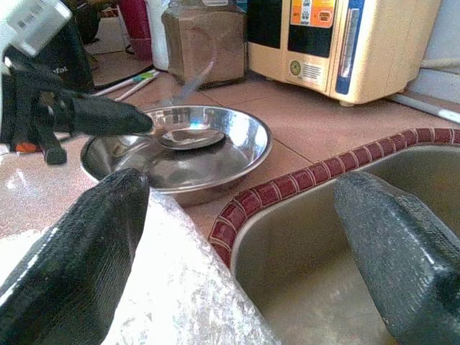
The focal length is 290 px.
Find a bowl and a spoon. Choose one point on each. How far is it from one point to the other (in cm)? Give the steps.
Bowl: pixel (195, 176), depth ~ 25.6 cm
Spoon: pixel (176, 139), depth ~ 29.0 cm
Difference across the image ~ 4.3 cm
Depth difference = 29.0 - 25.6 = 3.4 cm
Total distance = sqrt(difference across the image**2 + depth difference**2) = sqrt(4.3**2 + 3.4**2) = 5.5 cm
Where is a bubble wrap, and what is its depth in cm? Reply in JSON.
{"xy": [182, 297], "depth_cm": 13.3}
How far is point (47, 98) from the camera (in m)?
0.193
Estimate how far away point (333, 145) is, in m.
0.296
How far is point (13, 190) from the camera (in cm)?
25.6
